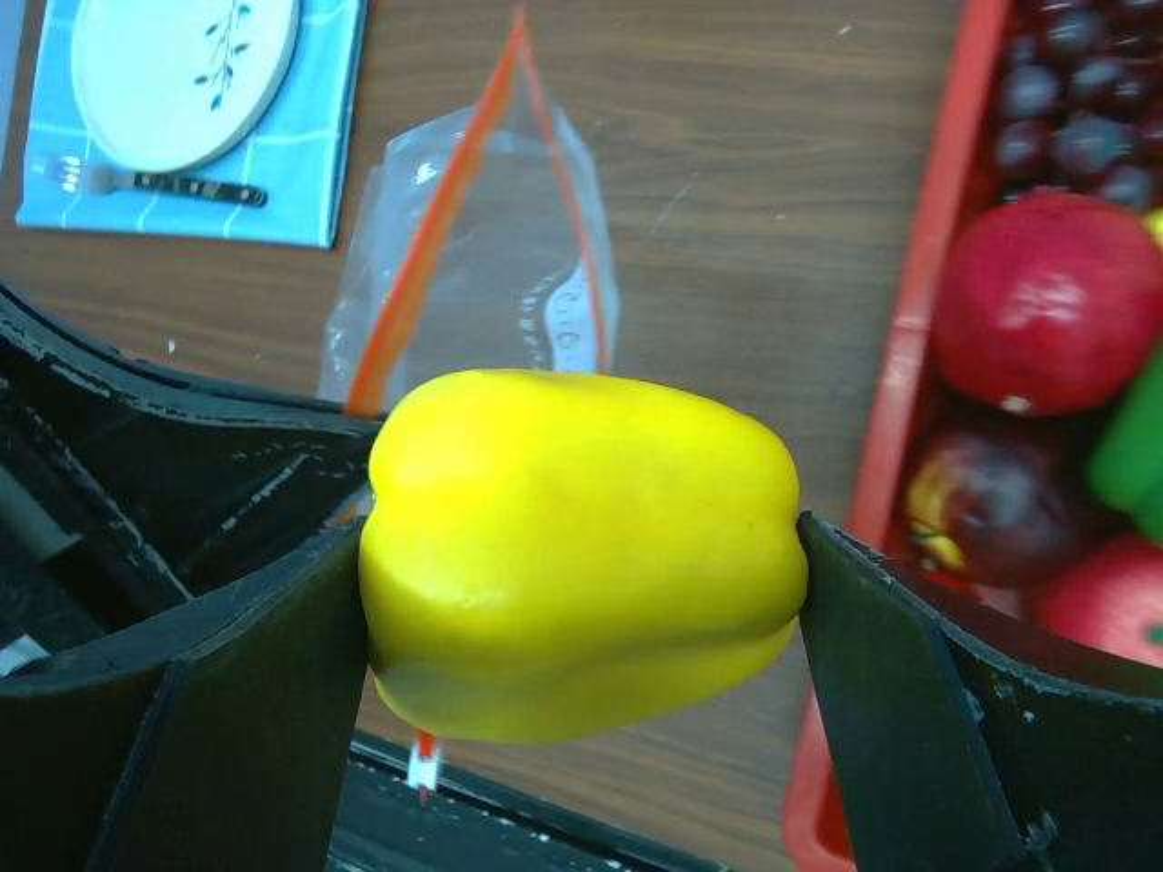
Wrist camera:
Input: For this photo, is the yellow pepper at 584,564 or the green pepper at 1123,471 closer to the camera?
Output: The yellow pepper is closer.
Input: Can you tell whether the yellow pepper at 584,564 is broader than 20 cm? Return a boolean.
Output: false
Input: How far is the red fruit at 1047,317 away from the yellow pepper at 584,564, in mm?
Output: Just about 191 mm.
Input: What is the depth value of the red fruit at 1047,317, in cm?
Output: It's about 22.4 cm away.
